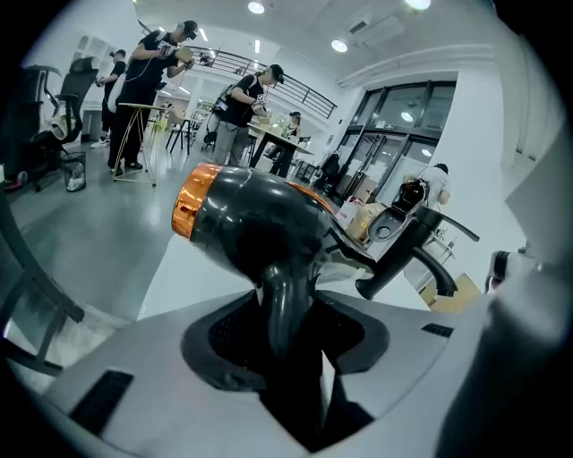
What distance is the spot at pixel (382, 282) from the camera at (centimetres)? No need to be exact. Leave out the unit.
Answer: 18
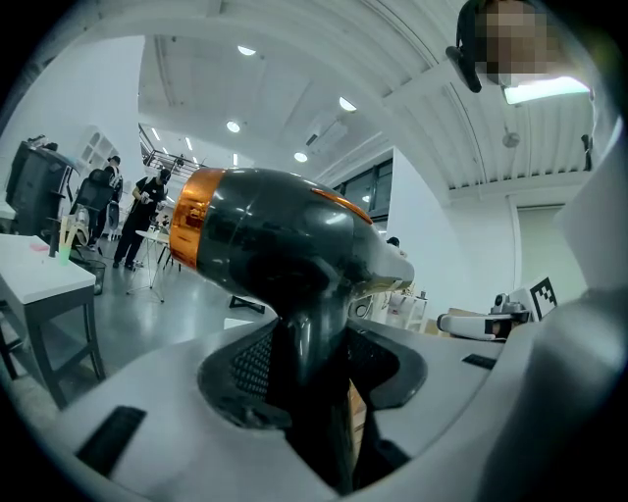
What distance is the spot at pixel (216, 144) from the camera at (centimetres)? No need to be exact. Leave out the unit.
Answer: 542
